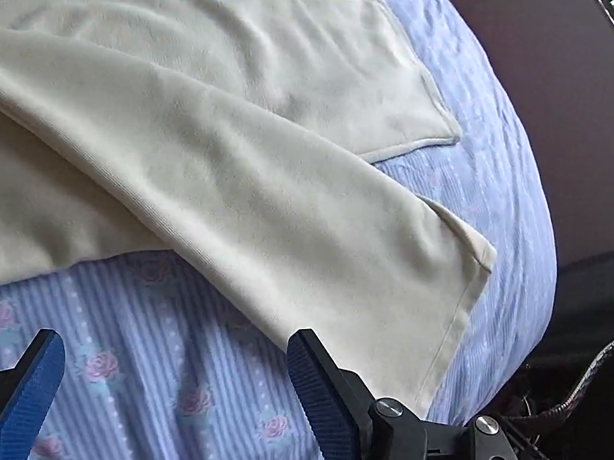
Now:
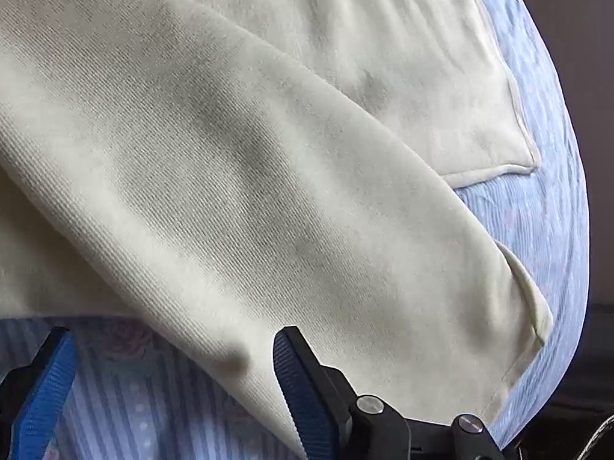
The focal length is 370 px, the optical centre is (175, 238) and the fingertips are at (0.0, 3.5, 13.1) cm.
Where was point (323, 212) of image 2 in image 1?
[262, 180]
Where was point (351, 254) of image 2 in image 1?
[287, 205]
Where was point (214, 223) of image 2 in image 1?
[199, 191]
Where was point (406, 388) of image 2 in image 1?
[362, 306]
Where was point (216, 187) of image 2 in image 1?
[196, 172]
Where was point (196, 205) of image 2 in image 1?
[188, 182]
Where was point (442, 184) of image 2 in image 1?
[358, 159]
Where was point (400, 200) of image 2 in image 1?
[319, 171]
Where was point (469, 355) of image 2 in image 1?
[416, 282]
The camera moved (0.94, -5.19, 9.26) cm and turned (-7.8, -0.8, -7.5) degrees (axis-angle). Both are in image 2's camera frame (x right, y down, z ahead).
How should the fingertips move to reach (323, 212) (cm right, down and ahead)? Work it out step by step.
In image 1: (262, 180)
Lens distortion: small
Without the rotation = (262, 180) rotated by (7.8, 0.8, 7.5) degrees = (281, 140)
Shift in y = 140 - 212 = -72 px
Pixels from centre = 140 - 238 = -98 px
Depth = (focal length * move down - pixels from centre * move ahead) / shift = (370 * (-5.19) - (-98) * 9.26) / (-72) = (-1920.3 - (-907.48)) / (-72) = -1012.82 / (-72) = 14.1 cm
Right of the camera ≈ 5.9 cm
Down from the camera ≈ -1.1 cm
From the fingertips = (right, down, depth) - fingertips = (5.9, -1.1, 14.1) - (0.0, 3.5, 13.1) = (5.9, -4.6, 1.0) cm
If I closed now, would that point be between the fingertips? no
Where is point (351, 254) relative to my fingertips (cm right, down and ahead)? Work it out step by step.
In image 1: (287, 205)
Lens distortion: large, but it has little effect on this depth
Without the rotation = (287, 205) rotated by (7.8, 0.8, 7.5) degrees = (302, 169)
Shift in y = 169 - 254 = -85 px
Pixels from centre = 169 - 238 = -69 px
Depth = (focal length * move down - pixels from centre * move ahead) / shift = (370 * (-5.19) - (-69) * 9.26) / (-85) = (-1920.3 - (-638.94)) / (-85) = -1281.36 / (-85) = 15.1 cm
Right of the camera ≈ 7.8 cm
Down from the camera ≈ 0.7 cm
From the fingertips = (right, down, depth) - fingertips = (7.8, 0.7, 15.1) - (0.0, 3.5, 13.1) = (7.8, -2.8, 2.0) cm
If I closed now, would that point be between the fingertips? no
